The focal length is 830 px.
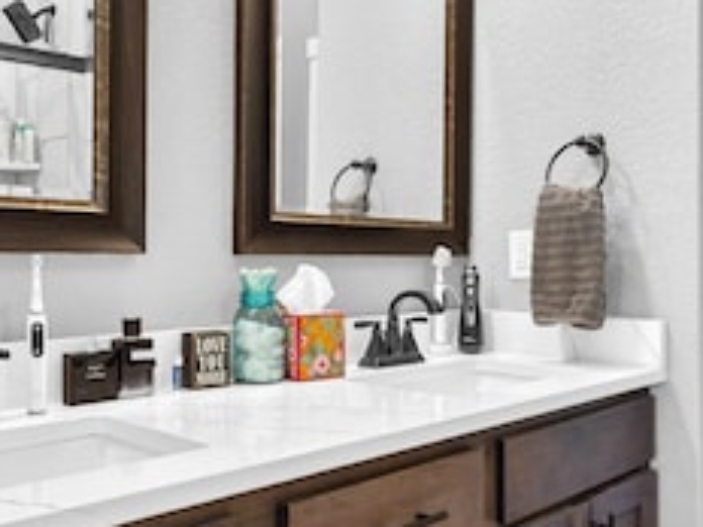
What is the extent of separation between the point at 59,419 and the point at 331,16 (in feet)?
3.49

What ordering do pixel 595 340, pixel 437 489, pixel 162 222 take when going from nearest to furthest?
pixel 437 489 < pixel 162 222 < pixel 595 340

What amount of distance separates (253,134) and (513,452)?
0.82m

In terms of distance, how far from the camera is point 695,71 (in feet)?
5.74

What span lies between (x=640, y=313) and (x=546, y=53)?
0.69m

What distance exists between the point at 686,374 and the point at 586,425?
351 mm

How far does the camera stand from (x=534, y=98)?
208cm

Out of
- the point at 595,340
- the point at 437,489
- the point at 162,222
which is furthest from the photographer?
the point at 595,340

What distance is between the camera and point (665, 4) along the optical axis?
5.91ft

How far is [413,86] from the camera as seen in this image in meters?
2.08

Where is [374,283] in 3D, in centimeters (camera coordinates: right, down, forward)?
(6, 5, 202)

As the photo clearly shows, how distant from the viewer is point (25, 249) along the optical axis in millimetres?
1403

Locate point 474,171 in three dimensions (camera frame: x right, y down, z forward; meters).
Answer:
(0.34, -0.25, 2.21)

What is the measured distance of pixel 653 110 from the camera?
183 cm

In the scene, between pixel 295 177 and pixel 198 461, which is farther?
pixel 295 177

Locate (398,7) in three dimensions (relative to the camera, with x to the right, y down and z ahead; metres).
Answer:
(0.12, -0.64, 2.04)

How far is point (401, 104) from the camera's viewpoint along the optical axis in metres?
2.04

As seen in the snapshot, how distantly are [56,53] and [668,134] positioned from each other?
4.15ft

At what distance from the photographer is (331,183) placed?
189 cm

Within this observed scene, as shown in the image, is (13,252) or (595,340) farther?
(595,340)

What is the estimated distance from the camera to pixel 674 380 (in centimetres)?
181

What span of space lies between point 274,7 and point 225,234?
0.49m

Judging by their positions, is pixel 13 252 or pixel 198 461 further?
pixel 13 252
